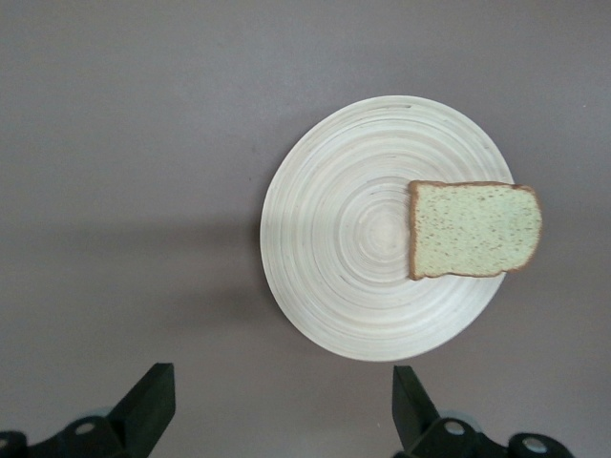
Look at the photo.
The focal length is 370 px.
Is the bread's width under 80 mm?
Answer: No
What's the camera's distance to the plate? Give it in millimeters.
Answer: 422
